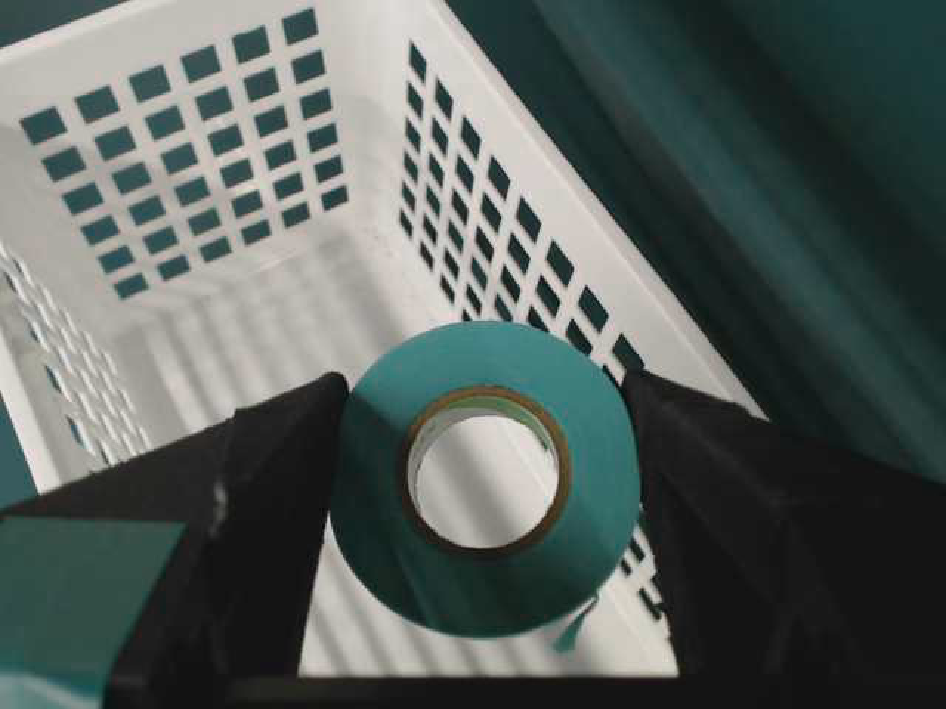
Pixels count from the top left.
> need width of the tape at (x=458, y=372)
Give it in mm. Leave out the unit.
44
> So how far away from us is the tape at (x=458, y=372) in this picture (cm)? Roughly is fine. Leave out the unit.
15
